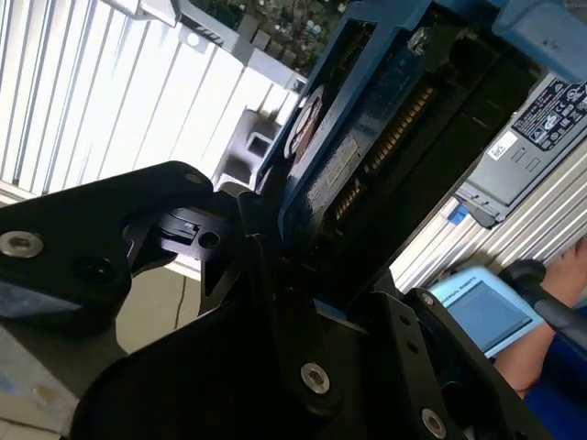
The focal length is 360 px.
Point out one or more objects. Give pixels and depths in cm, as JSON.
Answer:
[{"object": "pendant", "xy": [477, 312], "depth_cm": 62.8}]

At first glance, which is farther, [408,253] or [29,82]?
[408,253]

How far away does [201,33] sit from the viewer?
0.291 m

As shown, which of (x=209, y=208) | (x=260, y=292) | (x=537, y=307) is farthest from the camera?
(x=537, y=307)

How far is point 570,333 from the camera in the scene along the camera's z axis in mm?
560

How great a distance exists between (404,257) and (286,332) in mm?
565

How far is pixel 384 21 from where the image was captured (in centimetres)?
9.9

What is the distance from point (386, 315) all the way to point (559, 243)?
2.161ft

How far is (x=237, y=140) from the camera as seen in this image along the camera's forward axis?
48.9 cm

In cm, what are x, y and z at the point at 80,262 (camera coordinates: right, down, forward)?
(-3.8, 0.7, 6.4)

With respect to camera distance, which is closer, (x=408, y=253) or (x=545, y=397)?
(x=408, y=253)

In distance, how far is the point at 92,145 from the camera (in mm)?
494

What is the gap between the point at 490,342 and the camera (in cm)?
68.0

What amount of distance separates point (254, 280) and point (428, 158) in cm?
4.9

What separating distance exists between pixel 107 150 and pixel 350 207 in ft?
1.638

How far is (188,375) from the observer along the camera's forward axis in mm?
61

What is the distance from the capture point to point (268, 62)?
0.288m

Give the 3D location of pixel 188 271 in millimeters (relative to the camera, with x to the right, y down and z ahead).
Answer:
(-178, 82, 610)
